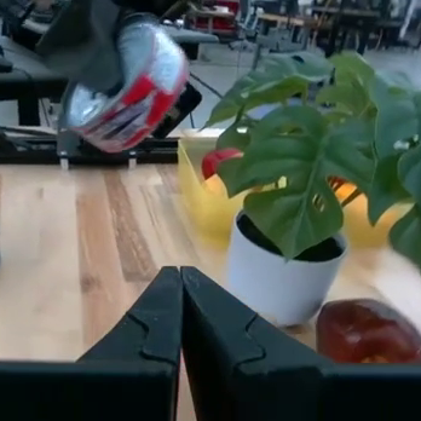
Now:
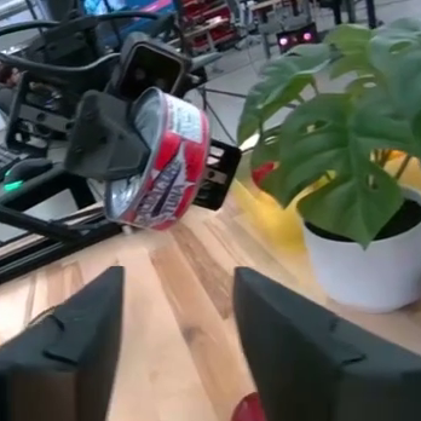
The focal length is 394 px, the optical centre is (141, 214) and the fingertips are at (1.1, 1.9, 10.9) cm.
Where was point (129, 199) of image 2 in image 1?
[87, 115]
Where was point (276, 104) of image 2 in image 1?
[260, 99]
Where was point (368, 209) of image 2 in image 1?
[304, 227]
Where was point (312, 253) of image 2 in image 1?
[232, 252]
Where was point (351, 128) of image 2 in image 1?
[323, 147]
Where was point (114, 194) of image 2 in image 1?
[76, 99]
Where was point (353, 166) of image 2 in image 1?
[310, 182]
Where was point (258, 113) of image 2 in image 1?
[240, 101]
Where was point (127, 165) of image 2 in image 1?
[99, 80]
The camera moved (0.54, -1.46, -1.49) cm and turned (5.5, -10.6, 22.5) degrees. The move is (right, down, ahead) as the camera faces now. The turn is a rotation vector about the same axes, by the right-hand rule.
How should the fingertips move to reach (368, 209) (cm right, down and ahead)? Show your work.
Same point in image 1: (304, 227)
Lens distortion: small
With the camera's turn undone = (304, 227) rotated by (-5.5, 10.6, -22.5) degrees = (395, 182)
Shift in x = 395 - 368 = 27 px
Pixels from centre = 395 - 141 = 254 px
Depth = (focal length × move right - pixels from centre × move ahead) / shift = (394 × 0.54 - 254 × (-1.49)) / 27 = (212.76 - (-378.46)) / 27 = 591.22 / 27 = 21.9 cm
Right of the camera = (x - centre x) × depth / focal length = (368 - 141) × 21.9 / 394 = 12.6 cm
Down from the camera = (y - centre y) × depth / focal length = (209 - 214) × 21.9 / 394 = -0.3 cm
From the fingertips = (right, down, depth) - fingertips = (12.6, -0.3, 21.9) - (1.1, 1.9, 10.9) = (11.5, -2.2, 11.0) cm
If I closed now, would that point be between the fingertips? no
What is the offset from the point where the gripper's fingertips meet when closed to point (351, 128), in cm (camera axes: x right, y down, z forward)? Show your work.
Same point in image 1: (323, 147)
Lens distortion: small
With the camera's turn undone = (323, 147) rotated by (-5.5, 10.6, -22.5) degrees = (376, 95)
Shift in y = 95 - 128 = -33 px
Pixels from centre = 95 - 214 = -119 px
Depth = (focal length × move down - pixels from centre × move ahead) / shift = (394 × (-1.46) - (-119) × (-1.49)) / (-33) = (-575.24 - 177.31) / (-33) = -752.55 / (-33) = 22.8 cm
Right of the camera = (x - centre x) × depth / focal length = (351 - 141) × 22.8 / 394 = 12.2 cm
Down from the camera = (y - centre y) × depth / focal length = (128 - 214) × 22.8 / 394 = -5.0 cm
From the fingertips = (right, down, depth) - fingertips = (12.2, -5.0, 22.8) - (1.1, 1.9, 10.9) = (11.1, -6.9, 11.9) cm
If I closed now, would that point be between the fingertips? no
